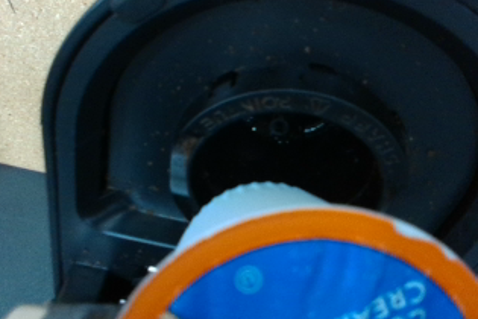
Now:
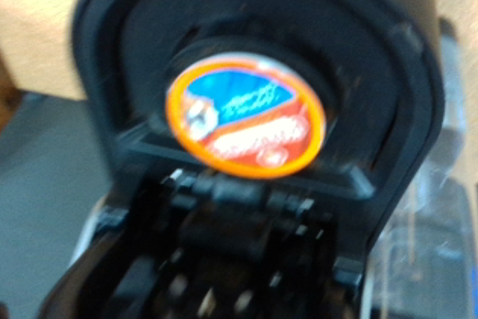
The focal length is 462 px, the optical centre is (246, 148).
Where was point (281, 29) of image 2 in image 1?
[351, 81]
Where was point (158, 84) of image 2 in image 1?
[159, 145]
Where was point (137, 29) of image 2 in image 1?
[147, 72]
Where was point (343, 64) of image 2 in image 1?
[418, 129]
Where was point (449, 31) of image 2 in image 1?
hidden
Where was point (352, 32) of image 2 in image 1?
[445, 90]
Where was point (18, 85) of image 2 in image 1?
out of view
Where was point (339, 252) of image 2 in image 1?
out of view
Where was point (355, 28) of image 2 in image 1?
[452, 84]
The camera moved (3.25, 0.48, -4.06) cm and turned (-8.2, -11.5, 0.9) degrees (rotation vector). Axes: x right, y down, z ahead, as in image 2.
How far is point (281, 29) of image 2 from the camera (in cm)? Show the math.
Match in image 1: (351, 81)
Lens distortion: small
Without the rotation = (351, 81) rotated by (8.2, 11.5, -0.9) degrees = (459, 1)
Shift in x = 459 - 281 = 178 px
Pixels from centre = 459 - 246 = 213 px
Depth = (focal length · move right - pixels from centre · move ahead) / shift = (462 · 3.25 - 213 · (-4.06)) / 178 = (1501.5 - (-864.78)) / 178 = 2366.28 / 178 = 13.3 cm
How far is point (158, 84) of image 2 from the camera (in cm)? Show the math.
Match in image 1: (159, 145)
Lens distortion: small
Without the rotation = (159, 145) rotated by (8.2, 11.5, -0.9) degrees = (252, 79)
Shift in x = 252 - 158 = 94 px
Pixels from centre = 252 - 246 = 6 px
Depth = (focal length · move right - pixels from centre · move ahead) / shift = (462 · 3.25 - 6 · (-4.06)) / 94 = (1501.5 - (-24.36)) / 94 = 1525.86 / 94 = 16.2 cm
